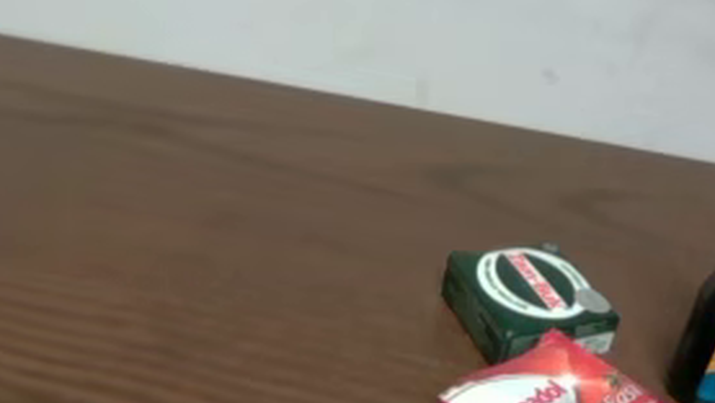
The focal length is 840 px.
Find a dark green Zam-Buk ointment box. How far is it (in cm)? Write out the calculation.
Position in the image: (522, 295)
Edges: (453, 308), (605, 299)
Size in the image = √((605 − 453)² + (308 − 299)²) = 152 px
Physical size ≈ 7.2 cm
Distance from the camera = focal length × physical size ÷ size in the image = 840 × 7.2 ÷ 152 = 39.8 cm
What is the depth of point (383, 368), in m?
0.37
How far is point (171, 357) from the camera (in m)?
0.36
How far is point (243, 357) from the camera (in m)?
0.36
